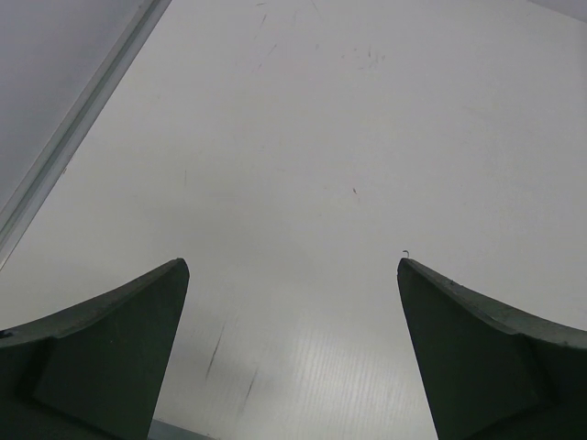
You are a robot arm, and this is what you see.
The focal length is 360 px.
- how far till the fingertips are even with the metal strip near (16,215)
Roughly is fine. Use a full sentence.
- The approach depth from the fingertips to the metal strip near (16,215) is about 17 centimetres.
- Measure the sideways offset of the metal strip near (16,215) from the jaws. Roughly is fine. Use a full sentence.
- Seen from the wrist camera, the metal strip near (16,215) is offset from the fingertips by 28 centimetres to the left.
